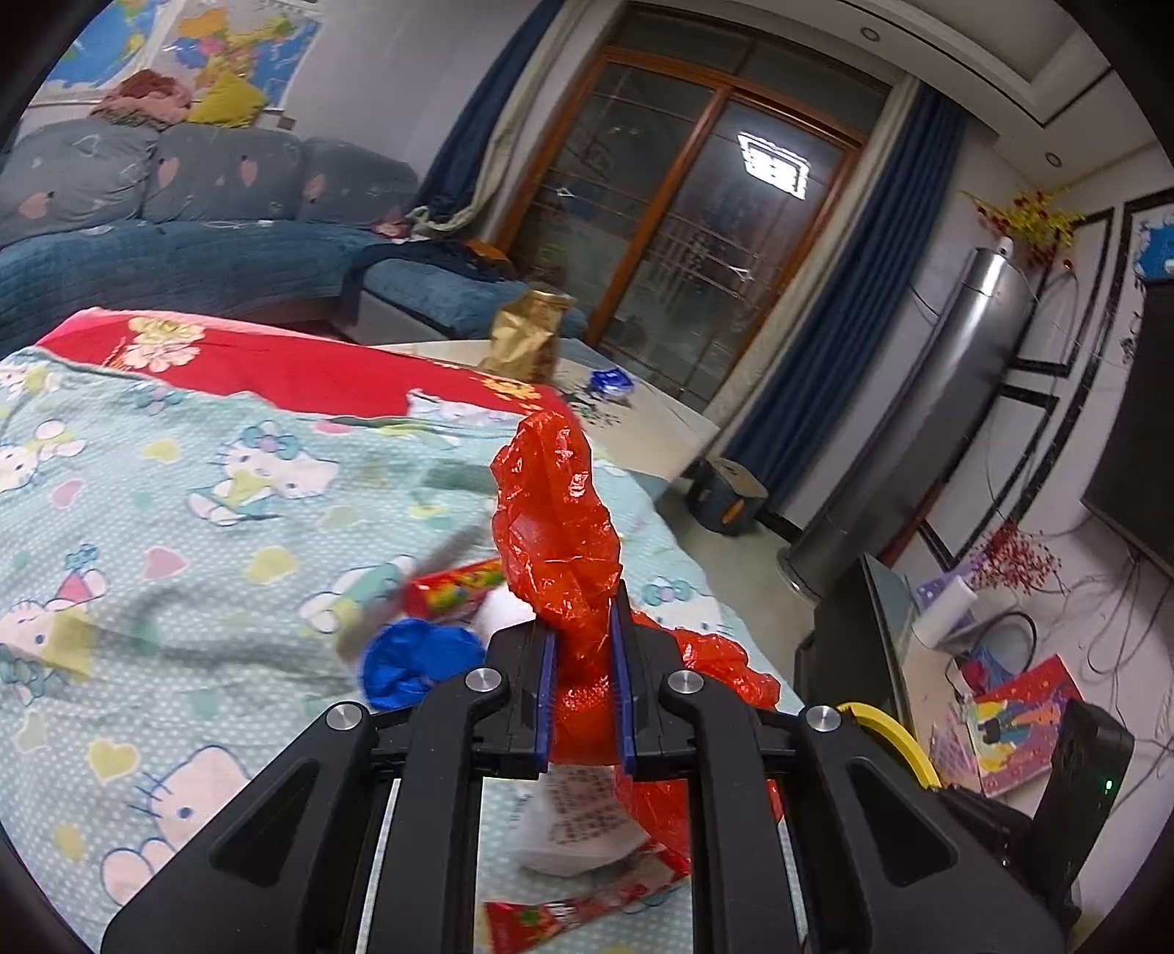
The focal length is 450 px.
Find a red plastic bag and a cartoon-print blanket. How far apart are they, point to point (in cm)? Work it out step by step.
Red plastic bag: pixel (556, 538), depth ≈ 10.5 cm
Cartoon-print blanket: pixel (234, 561), depth ≈ 20.5 cm
Offset in the image plane ≈ 20.4 cm
Depth offset = 20.5 - 10.5 = 10.0 cm
Distance = sqrt(offset in the image plane^2 + depth offset^2) = sqrt(20.4^2 + 10.0^2) = 22.7 cm
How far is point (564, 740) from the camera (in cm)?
9.2
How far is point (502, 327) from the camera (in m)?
1.019
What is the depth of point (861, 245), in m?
1.568
